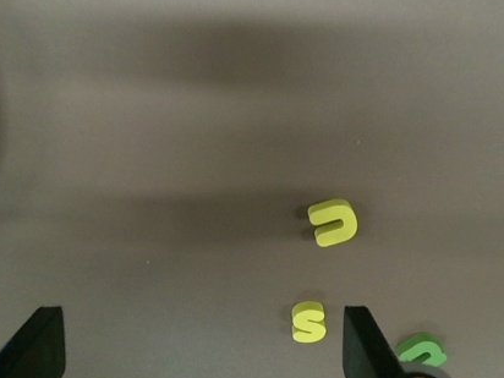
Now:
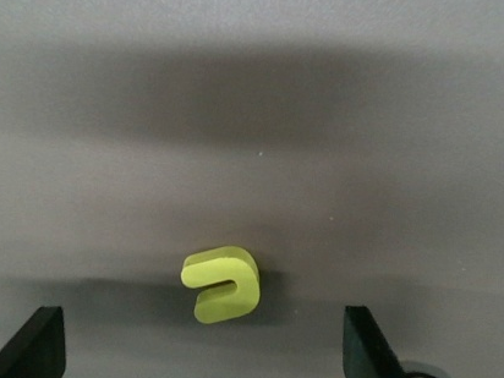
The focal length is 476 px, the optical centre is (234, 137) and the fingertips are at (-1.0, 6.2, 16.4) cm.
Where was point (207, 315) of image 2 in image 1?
[324, 241]
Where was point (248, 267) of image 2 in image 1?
[350, 209]
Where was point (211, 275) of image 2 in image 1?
[328, 217]
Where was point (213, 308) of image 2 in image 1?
[328, 237]
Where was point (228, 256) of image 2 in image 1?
[337, 204]
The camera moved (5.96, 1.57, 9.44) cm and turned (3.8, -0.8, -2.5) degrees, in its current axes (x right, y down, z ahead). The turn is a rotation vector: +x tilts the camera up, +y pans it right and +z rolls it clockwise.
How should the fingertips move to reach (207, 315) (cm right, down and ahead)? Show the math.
In image 1: (324, 241)
Lens distortion: small
With the camera's turn undone = (324, 241) rotated by (-3.8, 0.8, 2.5) degrees = (327, 279)
Disparity in x = 327 - 207 = 120 px
Pixels from centre = 327 - 234 = 93 px
Depth = (focal length × move right - pixels from centre × move ahead) / disparity = (476 × 5.96 - 93 × 9.44) / 120 = (2836.96 - 877.92) / 120 = 1959.04 / 120 = 16.3 cm
Right of the camera = (x - centre x) × depth / focal length = (207 - 234) × 16.3 / 476 = -0.9 cm
Down from the camera = (y - centre y) × depth / focal length = (315 - 137) × 16.3 / 476 = 6.1 cm
From the fingertips = (right, down, depth) - fingertips = (-0.9, 6.1, 16.3) - (-1.0, 6.2, 16.4) = (0.1, -0.1, -0.1) cm
Would the fingertips close on that exact spot? yes
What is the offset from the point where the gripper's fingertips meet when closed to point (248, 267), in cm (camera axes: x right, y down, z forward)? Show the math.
In image 1: (350, 209)
Lens distortion: small
With the camera's turn undone = (350, 209) rotated by (-3.8, 0.8, 2.5) degrees = (355, 247)
Disparity in x = 355 - 248 = 107 px
Pixels from centre = 355 - 234 = 121 px
Depth = (focal length × move right - pixels from centre × move ahead) / disparity = (476 × 5.96 - 121 × 9.44) / 107 = (2836.96 - 1142.24) / 107 = 1694.72 / 107 = 15.8 cm
Right of the camera = (x - centre x) × depth / focal length = (248 - 234) × 15.8 / 476 = 0.5 cm
Down from the camera = (y - centre y) × depth / focal length = (267 - 137) × 15.8 / 476 = 4.3 cm
From the fingertips = (right, down, depth) - fingertips = (0.5, 4.3, 15.8) - (-1.0, 6.2, 16.4) = (1.5, -1.9, -0.6) cm
Would the fingertips close on that exact spot? no
